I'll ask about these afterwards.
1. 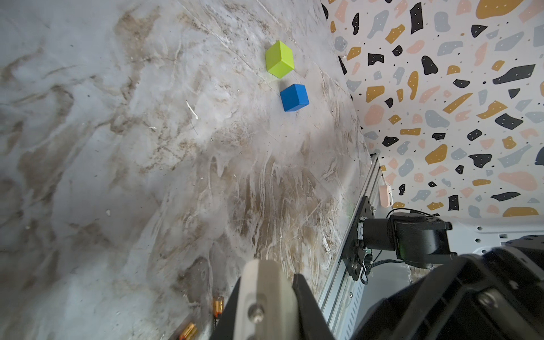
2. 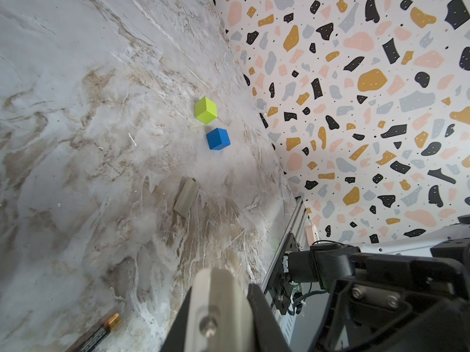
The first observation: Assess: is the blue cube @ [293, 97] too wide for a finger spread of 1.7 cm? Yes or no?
yes
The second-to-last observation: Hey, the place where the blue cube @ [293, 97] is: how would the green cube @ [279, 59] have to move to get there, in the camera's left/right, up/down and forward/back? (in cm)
2.3 to the right / 4.3 down / 1.9 forward
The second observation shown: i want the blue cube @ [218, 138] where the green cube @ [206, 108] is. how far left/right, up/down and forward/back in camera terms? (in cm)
2.2 to the left / 5.0 up / 0.9 back
